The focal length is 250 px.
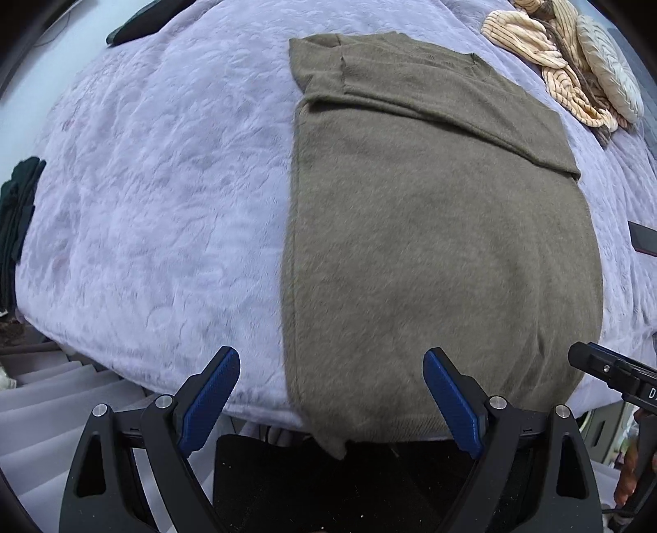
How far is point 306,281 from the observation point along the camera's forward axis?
0.507 ft

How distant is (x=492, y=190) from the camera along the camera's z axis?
0.186 m

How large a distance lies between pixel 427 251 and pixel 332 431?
5.68 inches

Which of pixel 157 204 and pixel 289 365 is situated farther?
pixel 157 204

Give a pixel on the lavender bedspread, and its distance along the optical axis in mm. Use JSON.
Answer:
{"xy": [164, 197], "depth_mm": 176}

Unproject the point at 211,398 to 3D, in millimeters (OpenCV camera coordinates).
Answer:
(-43, 43, 77)

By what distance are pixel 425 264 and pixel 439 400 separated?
99 mm

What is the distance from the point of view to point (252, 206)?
179 millimetres

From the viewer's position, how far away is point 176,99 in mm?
195

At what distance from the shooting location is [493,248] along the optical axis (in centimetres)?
17.0

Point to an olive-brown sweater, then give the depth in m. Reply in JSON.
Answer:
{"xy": [435, 229], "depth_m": 0.171}

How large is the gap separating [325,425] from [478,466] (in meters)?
0.130

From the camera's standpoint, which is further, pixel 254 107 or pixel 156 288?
pixel 254 107

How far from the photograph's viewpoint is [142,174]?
17.8 cm

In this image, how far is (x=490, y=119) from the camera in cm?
20.3

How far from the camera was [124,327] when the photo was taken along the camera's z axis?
0.501 feet

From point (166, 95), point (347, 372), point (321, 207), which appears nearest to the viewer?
point (347, 372)

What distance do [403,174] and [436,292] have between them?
9.4 cm

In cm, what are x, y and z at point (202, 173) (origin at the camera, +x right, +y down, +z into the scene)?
(-10.9, -9.0, 18.2)
